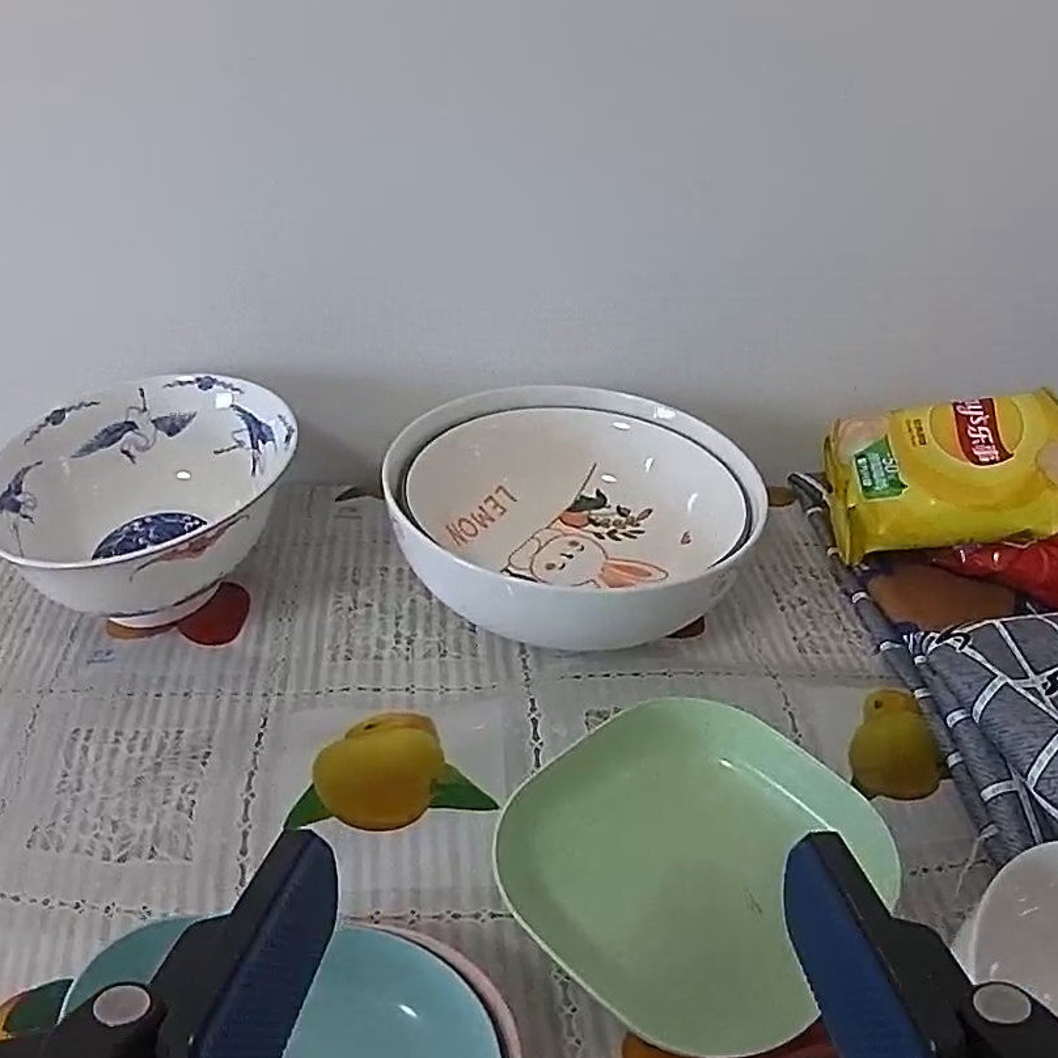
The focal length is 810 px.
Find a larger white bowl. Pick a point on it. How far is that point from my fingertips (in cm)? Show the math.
Where the fingertips would meet: pixel (559, 848), depth ~ 13.1 cm
Larger white bowl: pixel (575, 618), depth ~ 35.0 cm
Forward = object depth - fingertip depth = 35.0 - 13.1 = 21.9 cm
Right of the fingertips ~ 0.7 cm
Down from the fingertips ~ -4.3 cm
Total distance = sqrt(forward**2 + right**2 + down**2) = sqrt(21.9**2 + 0.7**2 + (-4.3)**2) = 22.3 cm
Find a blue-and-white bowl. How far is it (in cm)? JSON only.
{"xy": [136, 500], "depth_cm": 42.3}
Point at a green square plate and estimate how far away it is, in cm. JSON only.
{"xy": [680, 880], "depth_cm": 31.2}
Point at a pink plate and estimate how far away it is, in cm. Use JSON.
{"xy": [512, 1037], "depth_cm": 23.3}
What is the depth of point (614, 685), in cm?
38.1
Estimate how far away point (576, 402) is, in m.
0.474
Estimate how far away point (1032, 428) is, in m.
0.415
